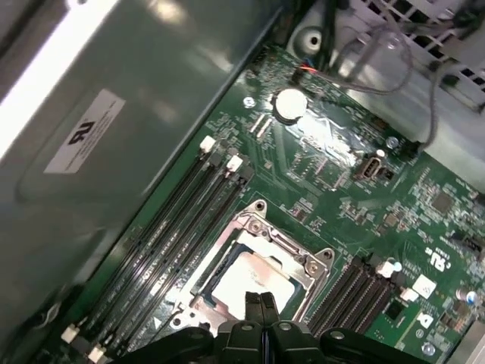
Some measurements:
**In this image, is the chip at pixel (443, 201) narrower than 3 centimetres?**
Yes

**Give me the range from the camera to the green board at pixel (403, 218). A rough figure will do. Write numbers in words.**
Twenty centimetres

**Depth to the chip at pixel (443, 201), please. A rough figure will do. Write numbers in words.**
Twenty centimetres

